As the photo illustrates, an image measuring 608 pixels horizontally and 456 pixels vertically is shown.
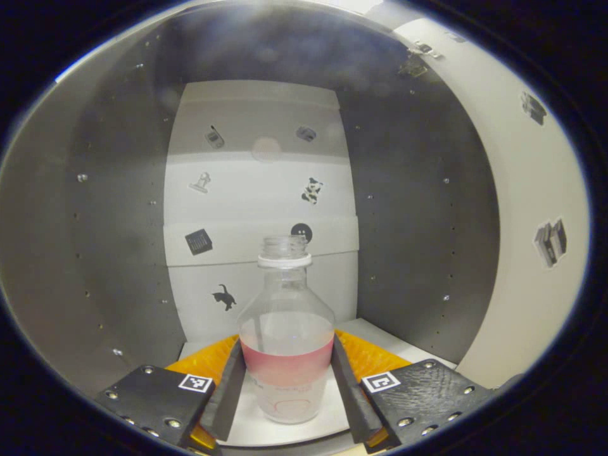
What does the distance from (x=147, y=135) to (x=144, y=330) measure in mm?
124

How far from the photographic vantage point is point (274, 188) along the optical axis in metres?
0.15

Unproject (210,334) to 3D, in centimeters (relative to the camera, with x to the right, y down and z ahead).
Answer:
(-7.3, 9.7, 12.9)

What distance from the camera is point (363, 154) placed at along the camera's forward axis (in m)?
0.15

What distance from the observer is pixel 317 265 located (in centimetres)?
16.3

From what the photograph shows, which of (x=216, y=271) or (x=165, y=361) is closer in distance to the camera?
(x=165, y=361)

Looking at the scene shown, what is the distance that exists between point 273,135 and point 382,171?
9.3 cm

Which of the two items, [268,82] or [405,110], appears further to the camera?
[268,82]

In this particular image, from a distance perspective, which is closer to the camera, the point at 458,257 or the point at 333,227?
the point at 458,257

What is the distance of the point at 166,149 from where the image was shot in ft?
0.38

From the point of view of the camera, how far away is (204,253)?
0.427 feet

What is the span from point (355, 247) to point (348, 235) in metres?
0.01

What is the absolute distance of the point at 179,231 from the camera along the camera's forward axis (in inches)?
4.87

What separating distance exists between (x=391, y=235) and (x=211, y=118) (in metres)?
0.17

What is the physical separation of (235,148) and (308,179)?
0.214ft

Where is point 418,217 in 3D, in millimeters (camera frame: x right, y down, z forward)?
(72, -8, 112)

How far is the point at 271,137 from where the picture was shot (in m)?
0.15

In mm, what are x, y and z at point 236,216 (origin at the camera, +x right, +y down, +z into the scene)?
(-48, -9, 139)

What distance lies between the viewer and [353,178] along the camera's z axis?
17.2 centimetres

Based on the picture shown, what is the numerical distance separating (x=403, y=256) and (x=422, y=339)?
0.07m

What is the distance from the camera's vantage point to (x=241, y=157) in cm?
14.1
